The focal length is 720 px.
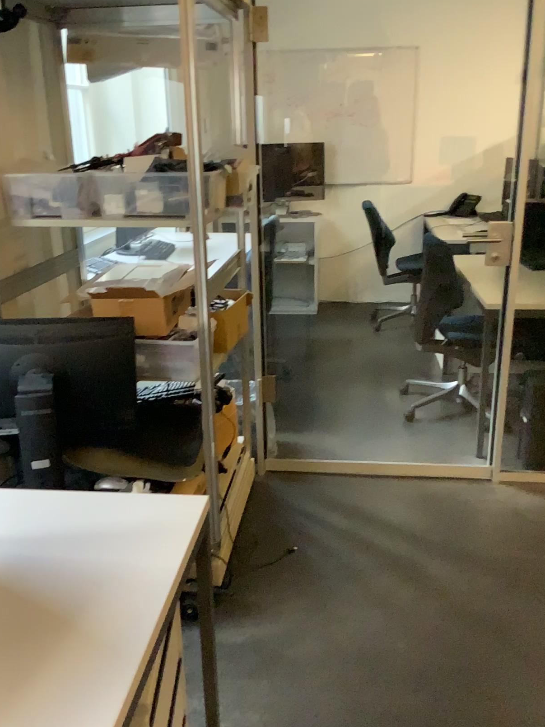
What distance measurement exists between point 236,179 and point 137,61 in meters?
0.69

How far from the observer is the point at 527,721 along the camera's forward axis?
185 centimetres

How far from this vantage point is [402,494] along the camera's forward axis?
9.93 ft

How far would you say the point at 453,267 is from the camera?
3.33m

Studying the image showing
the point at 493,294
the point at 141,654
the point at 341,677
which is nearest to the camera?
the point at 141,654

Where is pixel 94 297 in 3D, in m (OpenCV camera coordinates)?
(-0.57, -0.21, 2.30)

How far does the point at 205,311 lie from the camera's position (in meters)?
2.46

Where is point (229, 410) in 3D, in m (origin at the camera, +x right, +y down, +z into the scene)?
(-0.18, 0.19, 2.98)

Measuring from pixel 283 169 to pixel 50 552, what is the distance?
1.93m

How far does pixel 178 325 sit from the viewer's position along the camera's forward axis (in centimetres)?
242

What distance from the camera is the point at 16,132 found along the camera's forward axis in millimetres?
2496

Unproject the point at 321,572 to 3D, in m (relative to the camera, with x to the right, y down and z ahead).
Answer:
(0.17, 0.73, 2.51)

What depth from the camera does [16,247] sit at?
2.51 m

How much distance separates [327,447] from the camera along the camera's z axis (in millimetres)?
3370

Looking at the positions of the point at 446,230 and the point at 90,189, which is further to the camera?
the point at 446,230

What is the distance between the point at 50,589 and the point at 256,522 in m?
1.65

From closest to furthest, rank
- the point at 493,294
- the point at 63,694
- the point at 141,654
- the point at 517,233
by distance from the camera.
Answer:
the point at 63,694 < the point at 141,654 < the point at 517,233 < the point at 493,294

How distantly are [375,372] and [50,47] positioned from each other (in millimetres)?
2556

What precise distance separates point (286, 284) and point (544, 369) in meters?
1.18

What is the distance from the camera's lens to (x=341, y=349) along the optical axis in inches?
194

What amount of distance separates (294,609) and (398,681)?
432mm

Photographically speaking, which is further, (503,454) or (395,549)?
(503,454)

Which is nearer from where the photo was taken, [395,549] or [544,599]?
[544,599]
